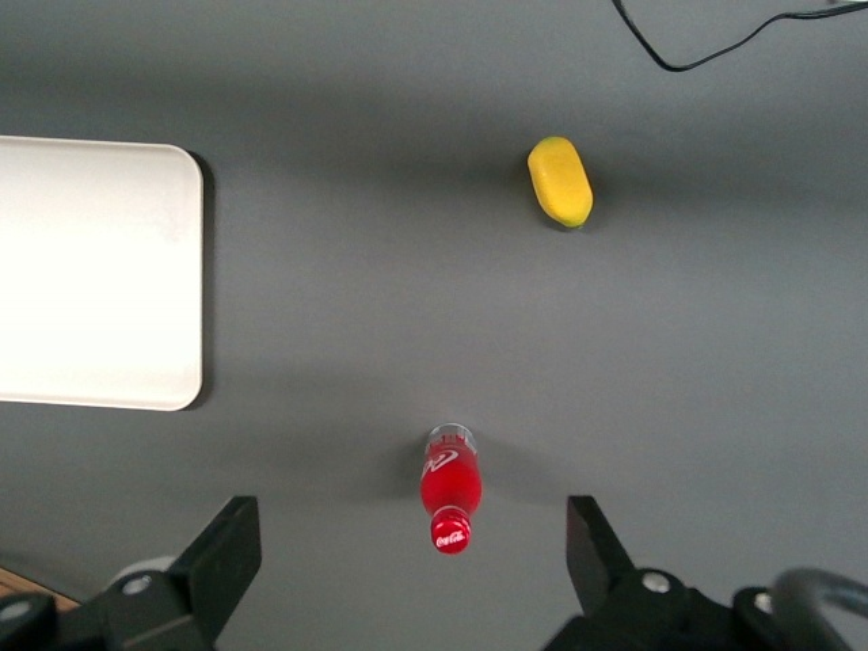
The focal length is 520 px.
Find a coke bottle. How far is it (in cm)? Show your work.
Location: (450, 474)
Edge pixels: (421, 488), (480, 488)
Span in the image = 480 − 421 = 59 px
Actual span ≈ 4.8 cm
Distance from the camera = focal length × actual span / span in the image = 520 × 4.8 / 59 = 42.3 cm
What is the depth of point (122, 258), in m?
0.528
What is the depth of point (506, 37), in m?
0.501
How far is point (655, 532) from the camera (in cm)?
55.3
